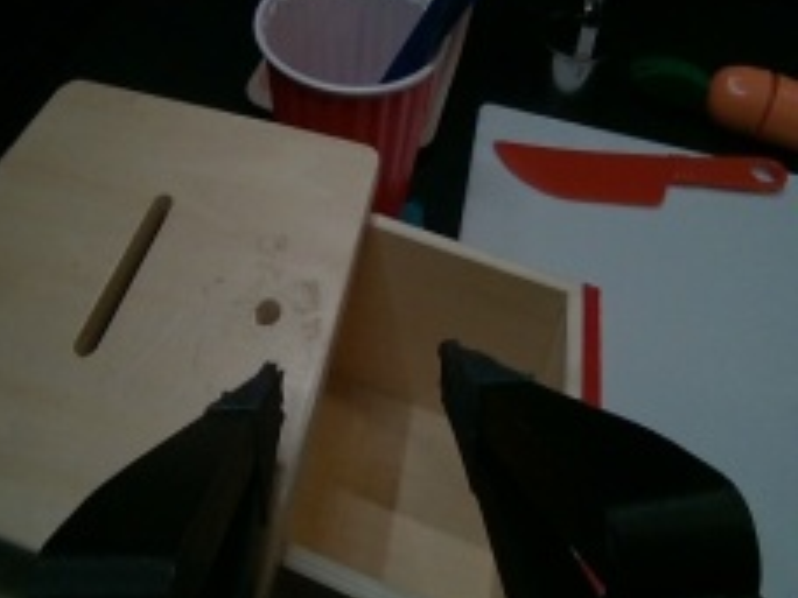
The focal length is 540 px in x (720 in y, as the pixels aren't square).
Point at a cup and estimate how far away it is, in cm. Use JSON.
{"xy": [330, 36], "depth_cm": 29.9}
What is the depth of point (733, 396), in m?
0.266
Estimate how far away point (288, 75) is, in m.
0.233
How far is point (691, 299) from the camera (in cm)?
29.7
